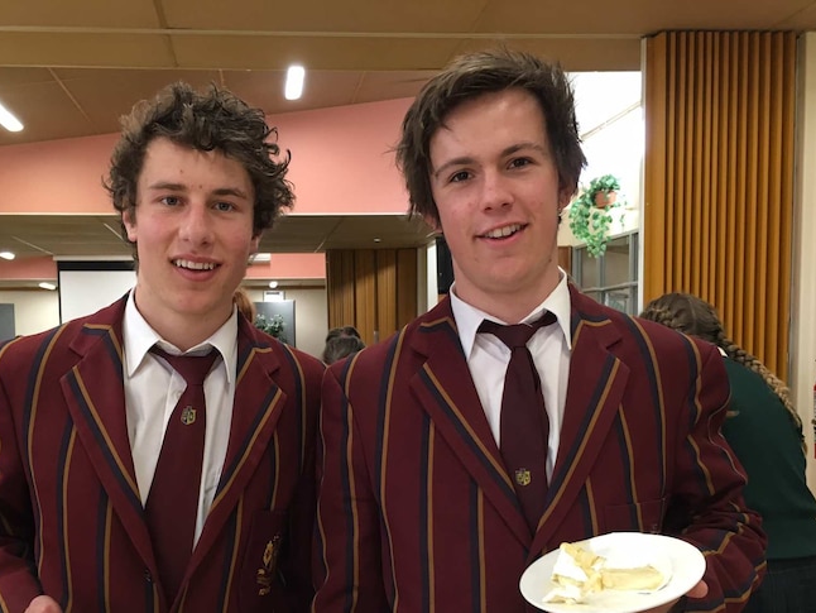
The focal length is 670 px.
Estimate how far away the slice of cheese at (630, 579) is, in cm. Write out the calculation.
Endpoints: (602, 578), (666, 578)
Actual size ≈ 8.7 cm
Size in pixels = 666 - 602 = 64 px
Depth = focal length · actual size / size in pixels = 670 · 8.7 / 64 = 91.1 cm
